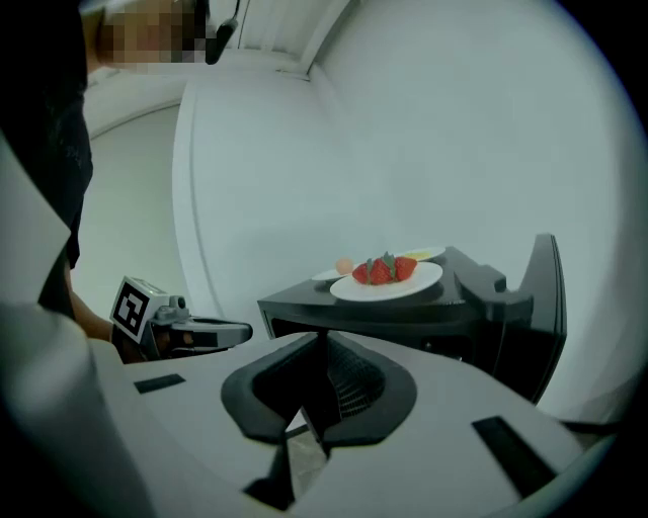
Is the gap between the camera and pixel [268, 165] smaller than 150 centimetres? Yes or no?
Yes.

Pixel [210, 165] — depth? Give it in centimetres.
58.7

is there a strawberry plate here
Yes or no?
Yes.

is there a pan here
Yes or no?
No.

